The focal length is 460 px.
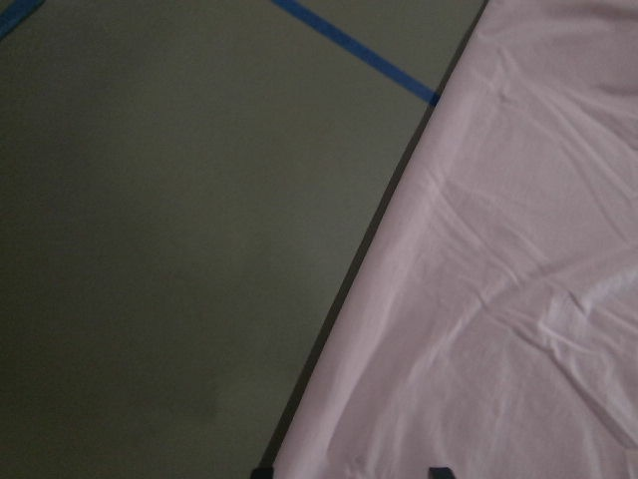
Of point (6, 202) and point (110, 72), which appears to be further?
point (110, 72)

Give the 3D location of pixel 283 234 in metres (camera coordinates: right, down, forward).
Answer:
(-0.018, -0.004, 0.230)

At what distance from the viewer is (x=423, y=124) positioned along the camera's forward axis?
272 mm

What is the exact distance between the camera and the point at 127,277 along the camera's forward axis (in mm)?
204

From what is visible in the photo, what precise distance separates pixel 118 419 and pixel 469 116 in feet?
0.811

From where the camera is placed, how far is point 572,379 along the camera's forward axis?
10.09 inches

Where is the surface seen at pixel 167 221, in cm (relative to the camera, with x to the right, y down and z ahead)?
(-7.0, -1.0, 21.5)

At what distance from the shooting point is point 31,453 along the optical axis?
0.584ft

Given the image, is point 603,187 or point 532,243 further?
point 603,187

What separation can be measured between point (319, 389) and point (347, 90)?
0.533 ft

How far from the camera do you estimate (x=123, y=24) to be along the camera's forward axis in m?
0.233

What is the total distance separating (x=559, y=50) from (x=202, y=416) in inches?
12.86

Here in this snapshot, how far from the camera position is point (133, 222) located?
0.211m

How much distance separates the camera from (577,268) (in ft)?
0.909

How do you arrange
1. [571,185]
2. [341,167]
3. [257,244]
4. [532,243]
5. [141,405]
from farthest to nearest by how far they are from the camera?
[571,185], [532,243], [341,167], [257,244], [141,405]

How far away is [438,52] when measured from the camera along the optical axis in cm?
28.9

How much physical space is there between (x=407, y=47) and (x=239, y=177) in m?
0.138

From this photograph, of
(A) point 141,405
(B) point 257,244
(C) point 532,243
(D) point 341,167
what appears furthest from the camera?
(C) point 532,243

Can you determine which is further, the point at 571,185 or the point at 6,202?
the point at 571,185

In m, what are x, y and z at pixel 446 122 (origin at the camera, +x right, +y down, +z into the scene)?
(0.075, -0.071, 0.276)

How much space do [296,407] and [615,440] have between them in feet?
0.598

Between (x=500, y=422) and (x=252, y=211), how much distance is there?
16.6 cm

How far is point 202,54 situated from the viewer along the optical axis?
0.242 metres
